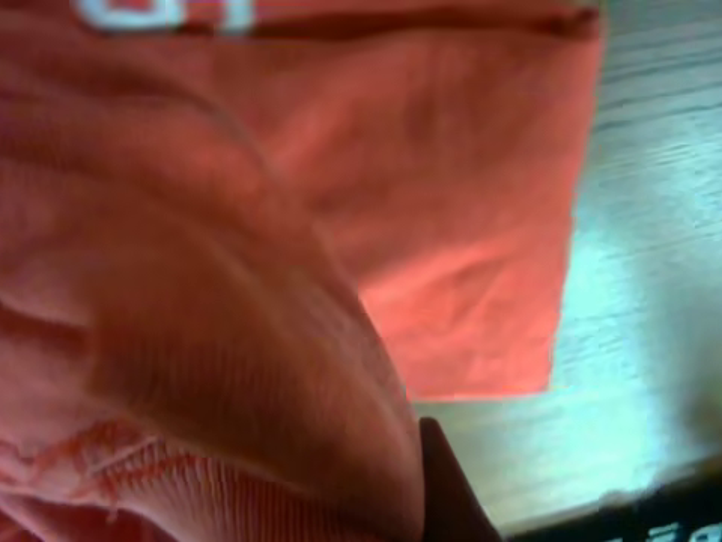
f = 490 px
(1) which is deeper the spot at (11, 30) or the spot at (470, 363)
Return JSON.
Solution: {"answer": "spot at (470, 363)"}
(2) What is the depth value of the spot at (650, 131) in inches? Return JSON.
Solution: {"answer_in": 7.9}
(3) What depth does the camera see the spot at (689, 339) at in inches? Return JSON.
Solution: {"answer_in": 10.7}
(4) Estimate, in the real 3D scene, the distance from the spot at (650, 131) to the spot at (546, 118). Measure in inches. Return JSON.
Solution: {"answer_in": 2.5}
(5) distance from the spot at (689, 339) to the spot at (127, 42) in inches? Return JSON.
Solution: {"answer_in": 12.3}
(6) what is distance of the spot at (546, 118) to the camera
Measure in inches. Return JSON.
Solution: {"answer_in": 6.8}
(7) i need the depth for the spot at (127, 42)
Measure in inches. Return JSON.
Solution: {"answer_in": 6.4}
(8) Where along the depth axis is the spot at (640, 113), counting from the camera in inches? Return JSON.
Solution: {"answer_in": 7.7}
